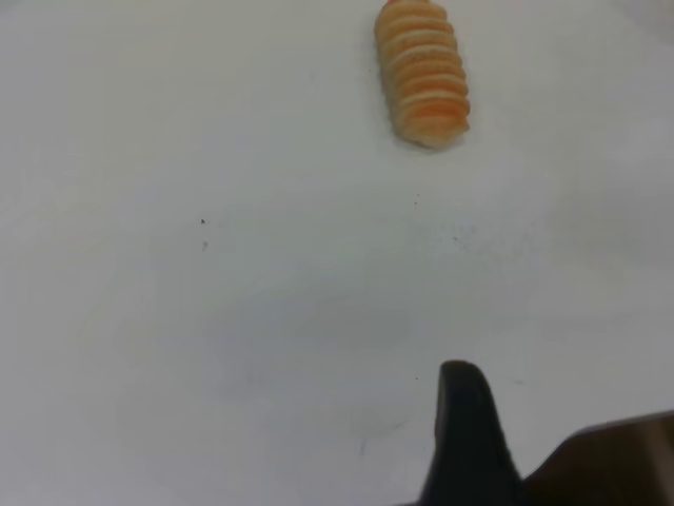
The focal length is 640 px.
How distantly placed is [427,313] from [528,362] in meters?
0.075

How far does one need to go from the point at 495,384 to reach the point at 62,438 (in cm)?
29.1

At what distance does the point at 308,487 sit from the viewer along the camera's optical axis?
412mm

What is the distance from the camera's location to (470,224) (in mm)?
486

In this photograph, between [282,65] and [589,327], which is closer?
[589,327]

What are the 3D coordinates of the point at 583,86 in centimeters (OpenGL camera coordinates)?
(19.7, 14.3, -53.4)

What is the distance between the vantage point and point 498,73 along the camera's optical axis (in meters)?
0.544

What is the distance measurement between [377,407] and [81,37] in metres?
0.422

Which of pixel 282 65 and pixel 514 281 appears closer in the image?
pixel 514 281

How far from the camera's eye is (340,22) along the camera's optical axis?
0.577 m

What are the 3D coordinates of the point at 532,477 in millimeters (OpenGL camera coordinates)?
(119, -137, -413)

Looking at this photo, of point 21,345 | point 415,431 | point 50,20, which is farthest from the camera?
point 50,20

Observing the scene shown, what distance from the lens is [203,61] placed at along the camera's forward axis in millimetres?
565

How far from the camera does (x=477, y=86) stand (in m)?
0.539

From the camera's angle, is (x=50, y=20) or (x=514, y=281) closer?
(x=514, y=281)

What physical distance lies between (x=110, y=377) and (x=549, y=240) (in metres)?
0.328

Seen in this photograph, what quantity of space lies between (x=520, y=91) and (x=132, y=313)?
35.4 centimetres

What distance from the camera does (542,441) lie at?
41.7 centimetres

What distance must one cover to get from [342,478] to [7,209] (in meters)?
0.332

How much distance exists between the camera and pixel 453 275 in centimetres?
46.8

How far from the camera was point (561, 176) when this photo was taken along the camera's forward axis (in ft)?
1.639

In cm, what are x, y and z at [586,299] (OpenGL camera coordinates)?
(17.0, -2.7, -45.6)

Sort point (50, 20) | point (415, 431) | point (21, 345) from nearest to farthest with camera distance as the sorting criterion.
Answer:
1. point (415, 431)
2. point (21, 345)
3. point (50, 20)
